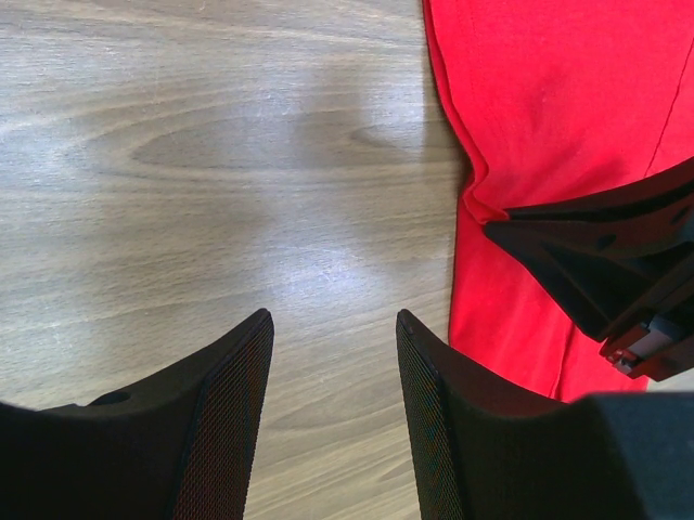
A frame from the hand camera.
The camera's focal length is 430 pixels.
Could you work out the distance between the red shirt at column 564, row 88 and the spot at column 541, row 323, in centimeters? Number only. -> 15.2
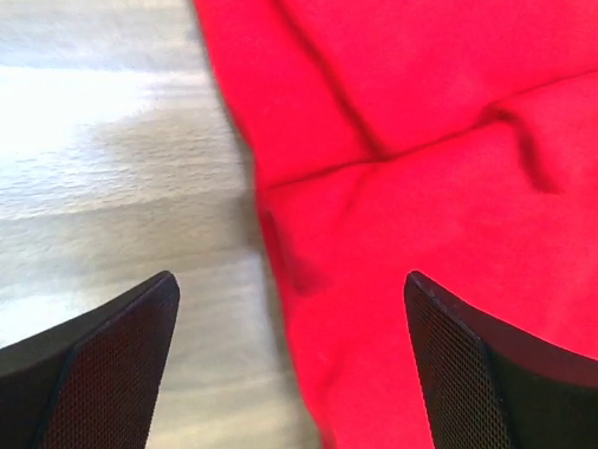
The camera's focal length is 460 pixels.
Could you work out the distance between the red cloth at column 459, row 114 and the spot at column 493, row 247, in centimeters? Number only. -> 7.4
